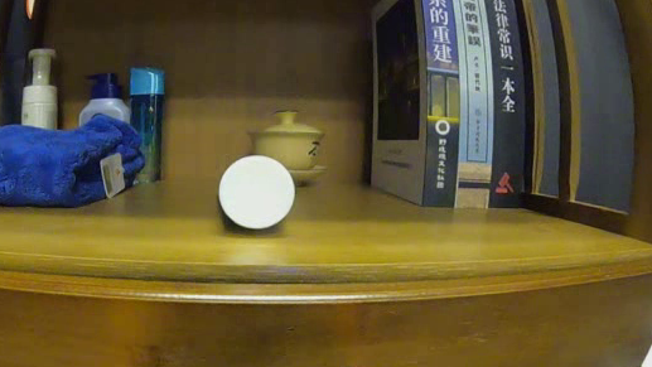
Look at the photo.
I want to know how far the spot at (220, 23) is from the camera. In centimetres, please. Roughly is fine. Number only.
51

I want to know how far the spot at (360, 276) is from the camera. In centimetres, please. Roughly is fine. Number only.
15

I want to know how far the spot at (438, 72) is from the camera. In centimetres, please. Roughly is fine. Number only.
34

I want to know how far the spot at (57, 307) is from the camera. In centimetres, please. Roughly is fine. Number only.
12

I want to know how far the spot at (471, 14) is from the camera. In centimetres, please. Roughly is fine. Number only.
34

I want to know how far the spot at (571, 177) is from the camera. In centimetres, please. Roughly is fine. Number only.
32

